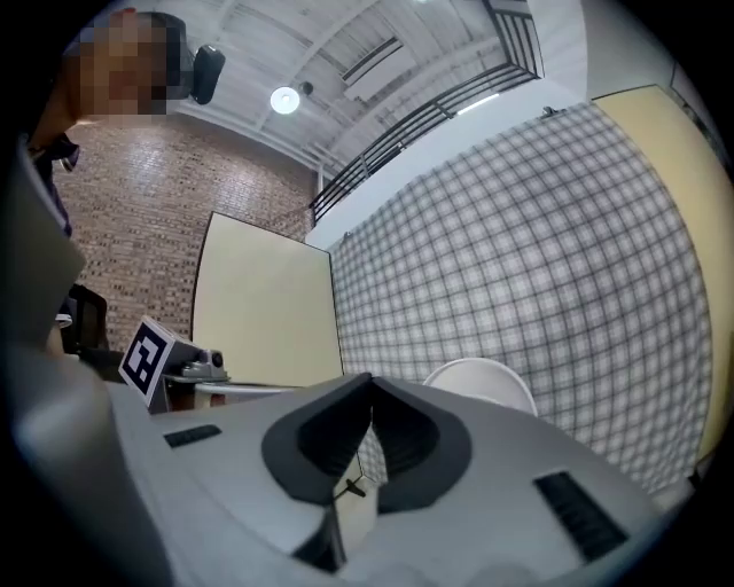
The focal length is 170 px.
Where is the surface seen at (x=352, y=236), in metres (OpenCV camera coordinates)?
(-0.108, -0.385, 1.158)

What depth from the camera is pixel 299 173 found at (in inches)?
130.18

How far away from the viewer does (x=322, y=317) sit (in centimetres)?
116.9

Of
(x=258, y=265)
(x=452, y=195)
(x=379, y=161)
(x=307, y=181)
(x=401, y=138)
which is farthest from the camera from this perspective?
(x=307, y=181)

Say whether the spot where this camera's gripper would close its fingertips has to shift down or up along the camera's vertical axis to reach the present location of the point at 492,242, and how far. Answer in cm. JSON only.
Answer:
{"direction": "up", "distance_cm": 23.6}

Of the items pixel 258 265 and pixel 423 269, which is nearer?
pixel 423 269

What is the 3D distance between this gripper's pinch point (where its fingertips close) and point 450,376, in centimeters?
44.4

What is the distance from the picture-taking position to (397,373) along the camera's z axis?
80.6 centimetres

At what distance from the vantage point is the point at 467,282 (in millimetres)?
597

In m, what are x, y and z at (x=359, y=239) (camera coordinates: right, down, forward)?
(-0.057, -0.350, 1.100)

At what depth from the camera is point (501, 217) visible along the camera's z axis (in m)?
0.519

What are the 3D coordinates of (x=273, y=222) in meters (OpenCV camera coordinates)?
(-1.593, -1.173, 2.591)

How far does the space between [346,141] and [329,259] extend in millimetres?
3575

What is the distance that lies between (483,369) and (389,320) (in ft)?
1.740

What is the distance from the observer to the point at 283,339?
0.913m

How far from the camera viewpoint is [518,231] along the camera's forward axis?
47.9 cm

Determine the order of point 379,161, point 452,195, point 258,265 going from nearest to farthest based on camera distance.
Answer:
point 452,195, point 258,265, point 379,161

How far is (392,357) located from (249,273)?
0.891 m

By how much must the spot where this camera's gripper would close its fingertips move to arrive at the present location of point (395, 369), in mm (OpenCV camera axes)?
(140, 332, 710)

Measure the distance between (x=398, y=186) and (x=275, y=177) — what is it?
268.3cm

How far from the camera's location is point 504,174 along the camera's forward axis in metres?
0.505

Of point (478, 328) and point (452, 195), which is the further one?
point (452, 195)

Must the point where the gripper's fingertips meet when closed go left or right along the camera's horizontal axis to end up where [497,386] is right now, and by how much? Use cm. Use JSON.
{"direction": "right", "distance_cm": 31.8}

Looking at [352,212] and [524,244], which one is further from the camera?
[352,212]

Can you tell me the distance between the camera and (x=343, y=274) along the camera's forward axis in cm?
122.2

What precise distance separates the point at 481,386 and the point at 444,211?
666mm

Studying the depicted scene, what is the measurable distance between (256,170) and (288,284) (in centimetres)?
309.4
